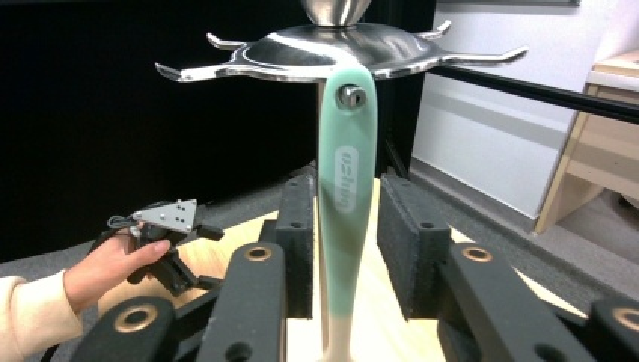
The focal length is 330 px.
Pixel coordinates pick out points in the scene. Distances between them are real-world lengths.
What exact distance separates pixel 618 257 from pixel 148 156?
1.99 m

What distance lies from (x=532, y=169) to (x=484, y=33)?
0.63 m

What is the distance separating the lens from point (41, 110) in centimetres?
105.5

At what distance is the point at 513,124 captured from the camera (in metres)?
1.44

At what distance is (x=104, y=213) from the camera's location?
1.31 metres

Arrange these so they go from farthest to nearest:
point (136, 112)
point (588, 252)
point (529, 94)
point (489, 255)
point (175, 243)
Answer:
point (588, 252)
point (136, 112)
point (529, 94)
point (175, 243)
point (489, 255)

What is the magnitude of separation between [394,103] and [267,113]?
596 mm

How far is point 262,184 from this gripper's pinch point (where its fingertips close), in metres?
1.82

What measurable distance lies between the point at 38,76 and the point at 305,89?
1.00 meters

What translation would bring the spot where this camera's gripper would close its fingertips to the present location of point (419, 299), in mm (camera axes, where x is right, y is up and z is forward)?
(15, -22, -35)

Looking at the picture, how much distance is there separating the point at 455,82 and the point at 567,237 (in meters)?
0.89

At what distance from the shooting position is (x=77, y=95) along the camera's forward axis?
3.573 feet

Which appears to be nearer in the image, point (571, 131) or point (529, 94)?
point (529, 94)

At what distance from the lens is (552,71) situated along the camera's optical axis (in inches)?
49.27

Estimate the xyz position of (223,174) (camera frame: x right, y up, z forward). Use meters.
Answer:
(-0.448, 0.030, 1.543)

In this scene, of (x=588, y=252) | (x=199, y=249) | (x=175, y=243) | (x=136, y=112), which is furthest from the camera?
(x=588, y=252)

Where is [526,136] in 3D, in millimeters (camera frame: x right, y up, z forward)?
(899, 191, 1408)

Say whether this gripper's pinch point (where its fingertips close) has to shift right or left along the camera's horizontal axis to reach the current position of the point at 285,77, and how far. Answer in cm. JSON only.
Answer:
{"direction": "left", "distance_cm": 2.0}

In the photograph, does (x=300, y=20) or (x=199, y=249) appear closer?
(x=199, y=249)

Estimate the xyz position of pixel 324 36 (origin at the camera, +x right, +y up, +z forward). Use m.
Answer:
(0.002, 0.052, 0.119)

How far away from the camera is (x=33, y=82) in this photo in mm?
1014

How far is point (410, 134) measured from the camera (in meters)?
1.58

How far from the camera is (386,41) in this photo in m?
0.12

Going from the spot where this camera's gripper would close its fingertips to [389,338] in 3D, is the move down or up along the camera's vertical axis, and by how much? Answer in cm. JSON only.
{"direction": "down", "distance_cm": 20.6}

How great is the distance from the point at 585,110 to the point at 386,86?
735mm

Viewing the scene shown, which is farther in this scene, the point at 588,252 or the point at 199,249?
the point at 588,252

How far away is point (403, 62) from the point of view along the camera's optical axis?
0.11 meters
